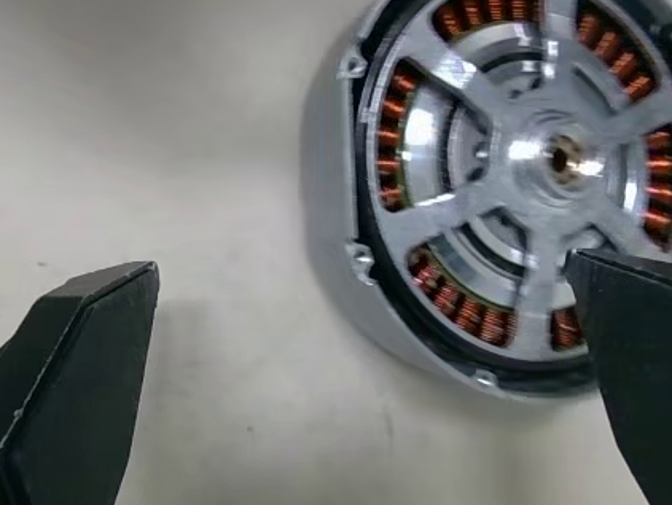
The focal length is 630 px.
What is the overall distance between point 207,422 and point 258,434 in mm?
11

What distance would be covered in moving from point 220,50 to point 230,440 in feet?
0.262

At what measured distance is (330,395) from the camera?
0.441 feet

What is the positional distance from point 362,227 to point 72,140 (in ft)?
0.192

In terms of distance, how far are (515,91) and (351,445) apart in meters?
0.083

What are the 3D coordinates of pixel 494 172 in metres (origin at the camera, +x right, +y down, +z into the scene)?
(0.032, -0.016, 0.127)

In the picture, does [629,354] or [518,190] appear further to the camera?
[518,190]

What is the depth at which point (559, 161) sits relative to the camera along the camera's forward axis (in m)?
0.133

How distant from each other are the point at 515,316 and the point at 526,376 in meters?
0.012

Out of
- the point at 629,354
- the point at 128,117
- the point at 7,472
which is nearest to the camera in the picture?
the point at 7,472

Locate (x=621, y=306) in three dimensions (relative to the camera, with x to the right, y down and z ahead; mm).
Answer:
(41, 8, 92)

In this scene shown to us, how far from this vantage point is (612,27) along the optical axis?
5.46 inches

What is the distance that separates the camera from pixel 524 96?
13.0cm

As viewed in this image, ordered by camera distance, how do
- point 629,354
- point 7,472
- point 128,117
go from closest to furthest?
point 7,472 < point 629,354 < point 128,117

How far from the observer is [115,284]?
0.085 meters

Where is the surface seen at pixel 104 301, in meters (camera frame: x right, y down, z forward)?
(-0.030, 0.006, 0.079)

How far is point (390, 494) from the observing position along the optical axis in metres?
0.139

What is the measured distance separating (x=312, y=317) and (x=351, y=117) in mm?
43

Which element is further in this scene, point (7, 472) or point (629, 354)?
point (629, 354)

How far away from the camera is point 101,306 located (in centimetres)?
7.7

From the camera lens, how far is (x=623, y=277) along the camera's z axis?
92 mm

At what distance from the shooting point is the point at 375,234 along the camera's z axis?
0.393 ft
